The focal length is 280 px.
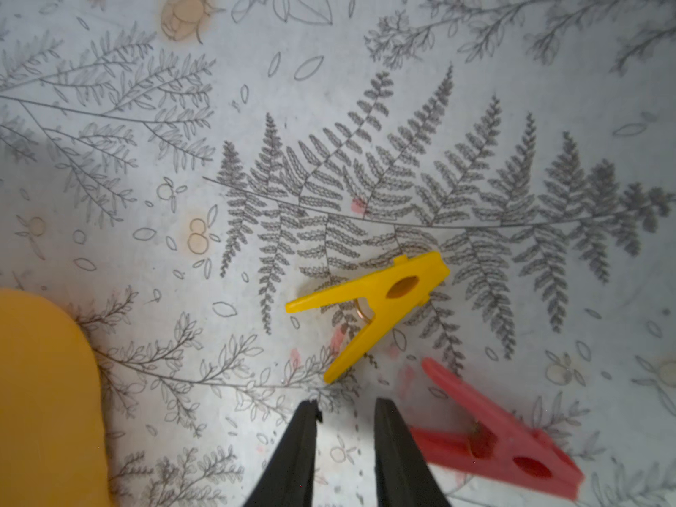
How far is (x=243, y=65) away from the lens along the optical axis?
4.37 inches

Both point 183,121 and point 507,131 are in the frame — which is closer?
point 507,131

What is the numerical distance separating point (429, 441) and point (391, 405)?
0.023 metres

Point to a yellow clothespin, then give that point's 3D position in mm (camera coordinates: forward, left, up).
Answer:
(377, 303), at (93, -13, -15)

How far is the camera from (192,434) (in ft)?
0.393

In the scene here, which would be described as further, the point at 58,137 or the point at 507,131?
the point at 58,137

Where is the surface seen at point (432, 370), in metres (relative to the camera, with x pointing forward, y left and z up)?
(0.094, -0.032, -0.036)

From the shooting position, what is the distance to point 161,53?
11.7 cm

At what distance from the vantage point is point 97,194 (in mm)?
124

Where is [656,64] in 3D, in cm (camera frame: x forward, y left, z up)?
(8.8, -10.1, 5.6)

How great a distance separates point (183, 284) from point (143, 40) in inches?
3.71

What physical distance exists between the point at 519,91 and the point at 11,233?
0.217 metres

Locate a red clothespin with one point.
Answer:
(496, 439)

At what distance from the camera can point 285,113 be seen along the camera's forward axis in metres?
0.109

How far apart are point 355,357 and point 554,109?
0.102 meters

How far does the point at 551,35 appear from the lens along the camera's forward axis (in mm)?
92

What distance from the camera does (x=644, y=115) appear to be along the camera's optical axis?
0.089 m

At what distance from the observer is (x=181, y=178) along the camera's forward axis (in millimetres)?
117
